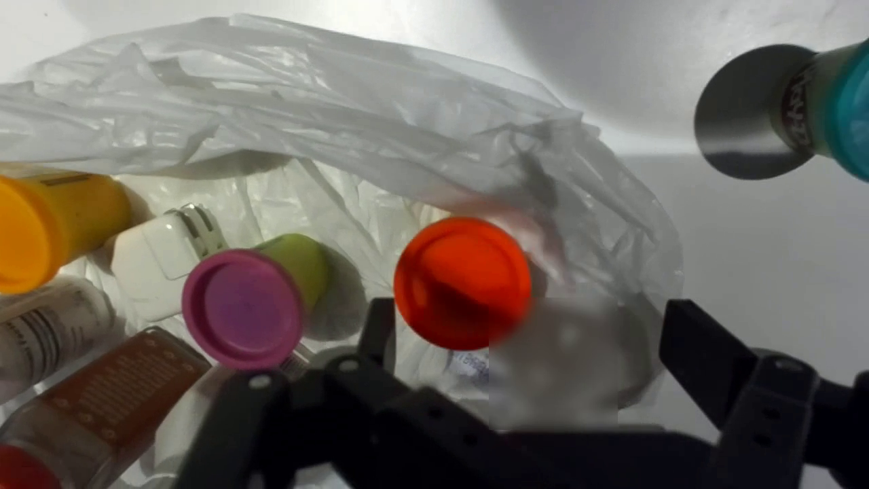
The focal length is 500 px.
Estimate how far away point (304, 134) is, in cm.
19.3
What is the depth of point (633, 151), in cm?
21.4
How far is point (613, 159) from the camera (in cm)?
20.0
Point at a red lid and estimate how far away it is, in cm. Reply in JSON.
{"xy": [463, 276], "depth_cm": 18.5}
